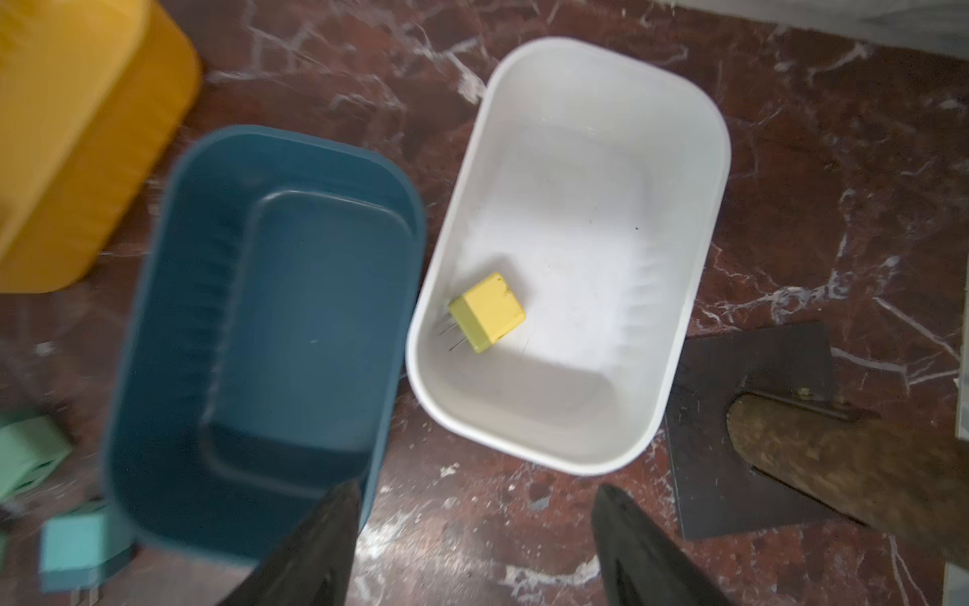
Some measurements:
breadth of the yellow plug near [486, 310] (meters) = 0.045
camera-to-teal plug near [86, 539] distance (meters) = 0.238
